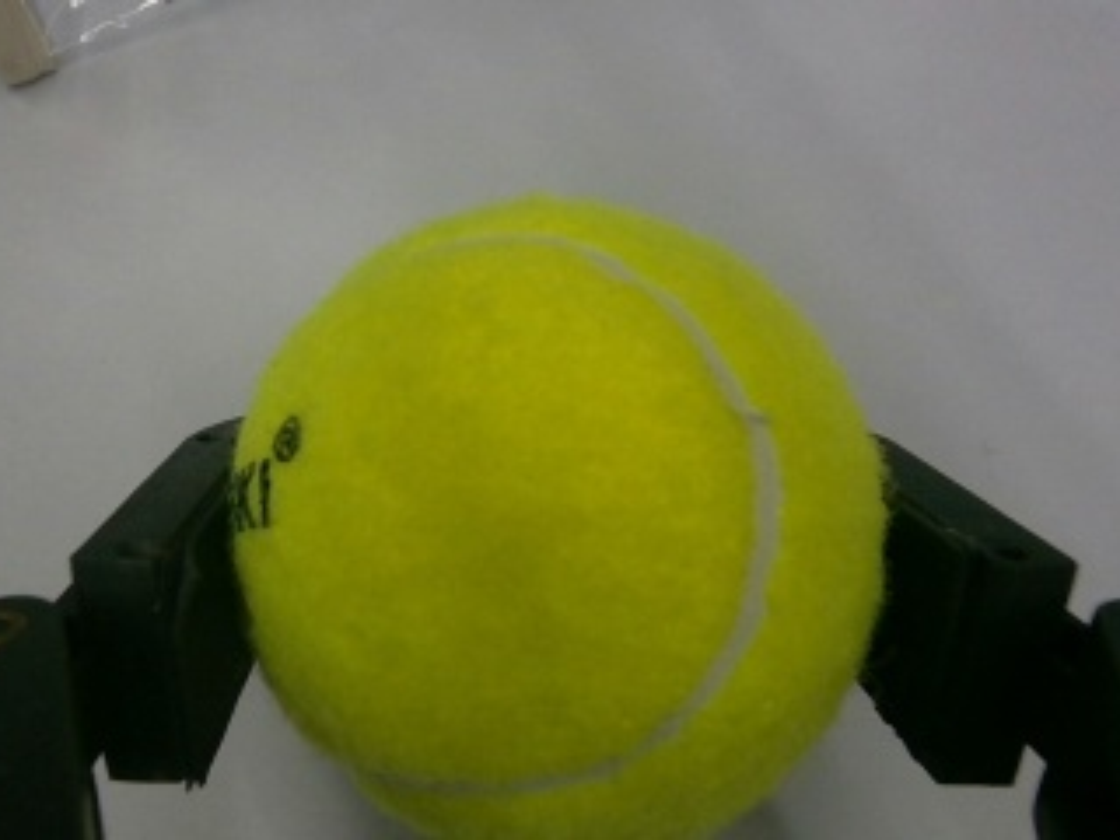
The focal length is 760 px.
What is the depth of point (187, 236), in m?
0.13
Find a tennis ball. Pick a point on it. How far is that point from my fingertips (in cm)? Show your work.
Where the fingertips would meet: pixel (527, 463), depth ≈ 11.2 cm
Tennis ball: pixel (558, 516), depth ≈ 5.6 cm
Ahead = object depth - fingertip depth = 5.6 - 11.2 = -5.6 cm
Right of the fingertips ≈ -0.2 cm
Down from the fingertips ≈ 0.1 cm
Straight-line distance = √(ahead² + right² + down²) = √((-5.6)² + (-0.2)² + 0.1²) = 5.6 cm
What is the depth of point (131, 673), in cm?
6.5
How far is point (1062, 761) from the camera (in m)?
0.07
